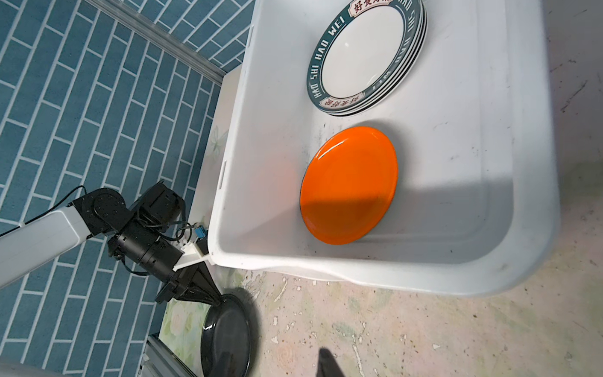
From the look of it, the lettered plate near (364, 47) is 44.3 cm from the camera.
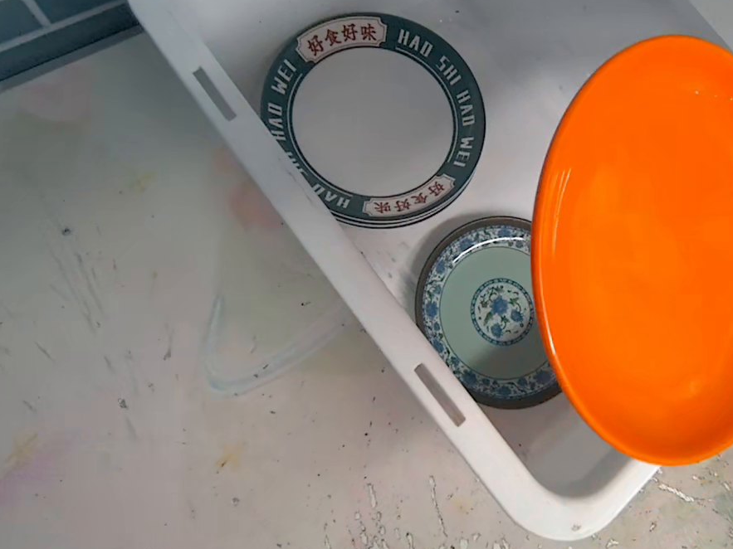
From the look of it, the smaller teal patterned plate near (478, 314) is 45.1 cm from the camera.
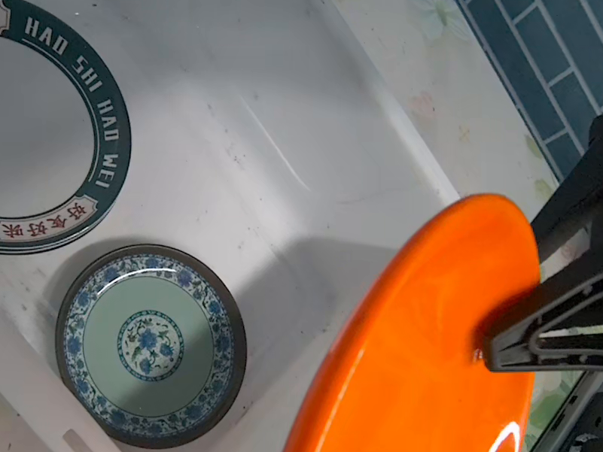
From the look of it, the small teal patterned plate near (149, 345) is 38.3 cm from the camera.
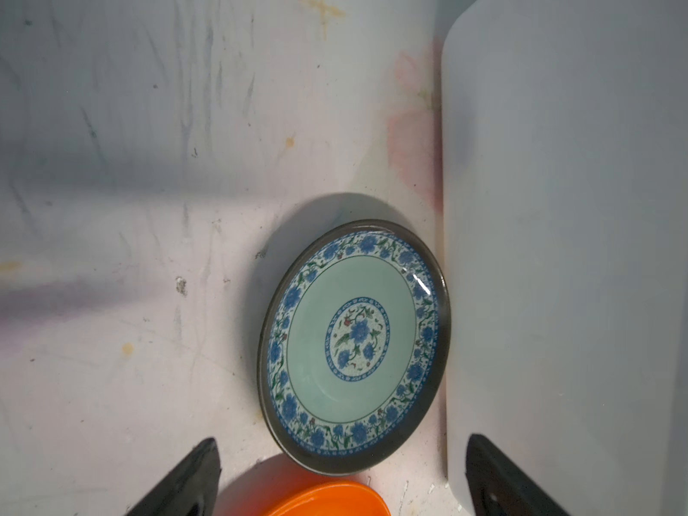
From the look of it, point (612, 347) is 13.3 cm from the camera.
